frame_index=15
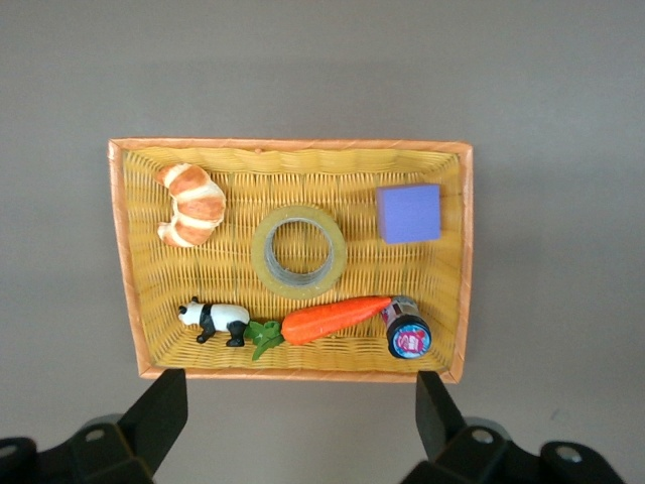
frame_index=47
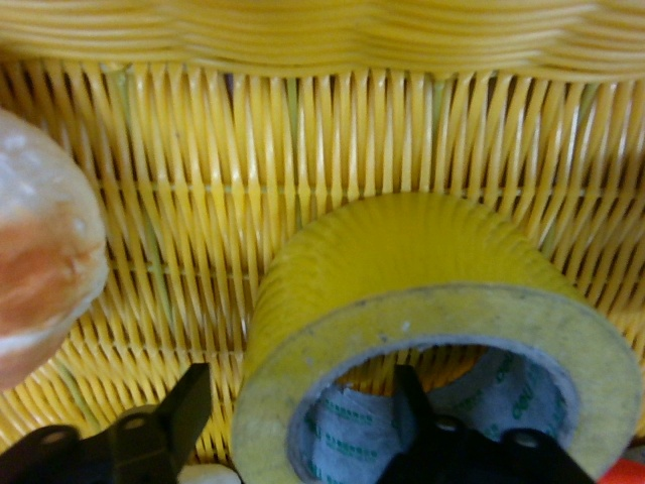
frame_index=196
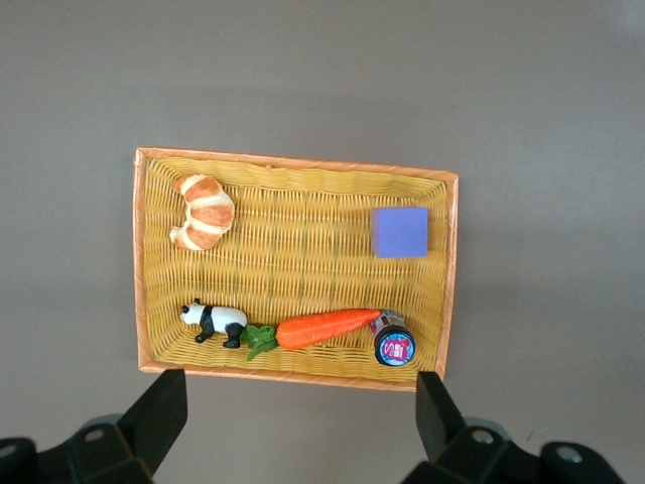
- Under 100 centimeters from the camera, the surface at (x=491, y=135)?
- Yes
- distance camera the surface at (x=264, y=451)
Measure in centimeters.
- Around 57.9 centimeters
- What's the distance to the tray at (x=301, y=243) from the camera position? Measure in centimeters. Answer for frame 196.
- Around 54.2 centimeters
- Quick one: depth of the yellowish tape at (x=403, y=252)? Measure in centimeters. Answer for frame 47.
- Around 9.8 centimeters
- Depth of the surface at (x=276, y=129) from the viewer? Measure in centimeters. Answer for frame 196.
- Around 52.7 centimeters
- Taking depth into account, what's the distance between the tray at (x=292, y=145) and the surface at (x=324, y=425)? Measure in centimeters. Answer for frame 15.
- Around 39.0 centimeters
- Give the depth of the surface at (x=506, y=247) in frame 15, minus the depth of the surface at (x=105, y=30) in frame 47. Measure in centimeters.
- 41.2 centimeters
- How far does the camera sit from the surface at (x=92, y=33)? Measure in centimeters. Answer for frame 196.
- Around 51.2 centimeters
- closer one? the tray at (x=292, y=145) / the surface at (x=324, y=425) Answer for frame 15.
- The tray at (x=292, y=145)
